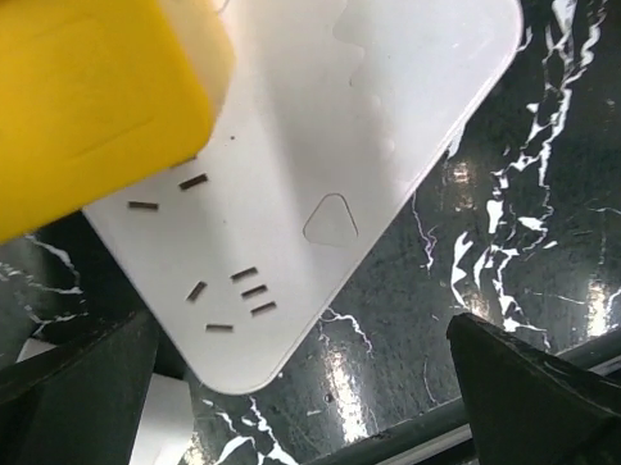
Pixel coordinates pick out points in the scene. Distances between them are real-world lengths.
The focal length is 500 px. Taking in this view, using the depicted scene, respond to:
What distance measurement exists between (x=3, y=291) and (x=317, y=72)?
0.385ft

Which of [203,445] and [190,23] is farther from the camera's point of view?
[203,445]

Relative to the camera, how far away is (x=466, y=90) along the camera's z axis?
0.122 metres

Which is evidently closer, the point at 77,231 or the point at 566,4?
the point at 77,231

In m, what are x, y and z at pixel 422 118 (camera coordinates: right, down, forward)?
(0.028, -0.028, 0.124)

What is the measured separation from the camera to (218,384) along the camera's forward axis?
15.1 cm

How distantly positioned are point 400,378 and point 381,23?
0.502 ft

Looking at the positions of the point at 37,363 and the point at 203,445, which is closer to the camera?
the point at 37,363

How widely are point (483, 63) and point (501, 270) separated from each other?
0.115 meters

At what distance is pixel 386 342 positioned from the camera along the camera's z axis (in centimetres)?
20.6

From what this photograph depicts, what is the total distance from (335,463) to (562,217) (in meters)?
0.150

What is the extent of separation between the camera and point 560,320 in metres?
0.233

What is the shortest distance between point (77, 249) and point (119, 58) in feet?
0.379

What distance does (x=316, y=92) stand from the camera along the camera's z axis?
118 millimetres

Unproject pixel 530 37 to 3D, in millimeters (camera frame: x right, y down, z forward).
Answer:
(77, -68, 176)

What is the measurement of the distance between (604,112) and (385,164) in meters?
0.124

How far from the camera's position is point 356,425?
8.59 inches

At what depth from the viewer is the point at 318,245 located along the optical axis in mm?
135

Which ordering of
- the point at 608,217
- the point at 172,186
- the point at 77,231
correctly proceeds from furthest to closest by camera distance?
the point at 608,217, the point at 77,231, the point at 172,186

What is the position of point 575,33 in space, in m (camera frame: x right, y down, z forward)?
(0.095, -0.072, 0.181)

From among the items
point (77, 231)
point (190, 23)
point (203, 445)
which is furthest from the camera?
point (203, 445)

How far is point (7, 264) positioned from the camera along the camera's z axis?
0.151m

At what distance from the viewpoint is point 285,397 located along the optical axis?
0.659ft
